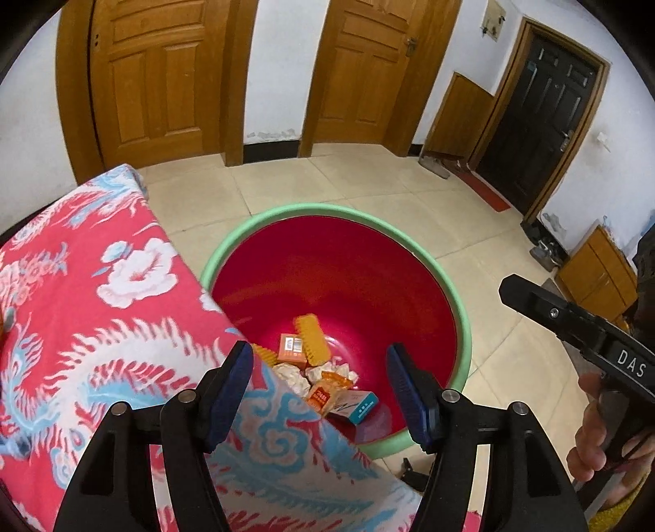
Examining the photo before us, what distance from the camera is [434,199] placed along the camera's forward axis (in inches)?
58.12

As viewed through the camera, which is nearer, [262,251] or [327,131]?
[262,251]

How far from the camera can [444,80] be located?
51.30 inches

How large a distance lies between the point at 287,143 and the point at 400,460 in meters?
1.583

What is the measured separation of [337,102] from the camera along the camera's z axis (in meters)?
1.433

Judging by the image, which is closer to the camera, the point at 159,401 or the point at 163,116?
the point at 159,401

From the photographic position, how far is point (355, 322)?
0.408 metres

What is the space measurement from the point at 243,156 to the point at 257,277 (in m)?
1.266

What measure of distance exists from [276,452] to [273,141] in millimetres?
1491

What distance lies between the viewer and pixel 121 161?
3.398 ft

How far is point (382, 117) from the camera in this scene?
1676mm

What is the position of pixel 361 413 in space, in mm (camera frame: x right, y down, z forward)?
(52, 176, 296)

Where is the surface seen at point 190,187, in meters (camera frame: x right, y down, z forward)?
(-0.668, -0.471, 1.105)

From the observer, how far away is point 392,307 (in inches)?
12.66

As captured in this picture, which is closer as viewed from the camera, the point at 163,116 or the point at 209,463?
the point at 209,463

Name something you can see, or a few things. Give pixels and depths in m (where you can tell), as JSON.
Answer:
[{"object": "red floral cloth", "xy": [82, 311]}, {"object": "orange snack packet", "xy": [326, 391], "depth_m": 0.342}]

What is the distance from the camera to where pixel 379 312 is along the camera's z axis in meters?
0.349

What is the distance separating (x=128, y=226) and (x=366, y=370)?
0.388 metres
